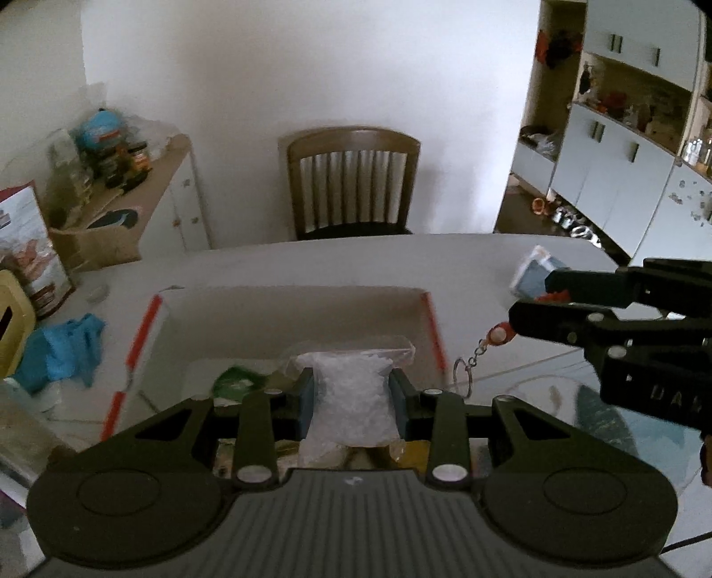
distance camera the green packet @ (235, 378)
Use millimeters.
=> It's roughly 323 mm from the lens.
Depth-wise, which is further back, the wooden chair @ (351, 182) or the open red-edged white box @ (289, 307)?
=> The wooden chair is the farther one.
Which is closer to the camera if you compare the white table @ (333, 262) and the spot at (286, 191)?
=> That's the white table @ (333, 262).
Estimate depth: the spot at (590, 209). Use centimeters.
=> Somewhere near 194.8 cm.
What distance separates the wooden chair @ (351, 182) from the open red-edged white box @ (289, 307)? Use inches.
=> Best guess: 34.8 in.
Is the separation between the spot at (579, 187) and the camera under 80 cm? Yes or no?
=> No
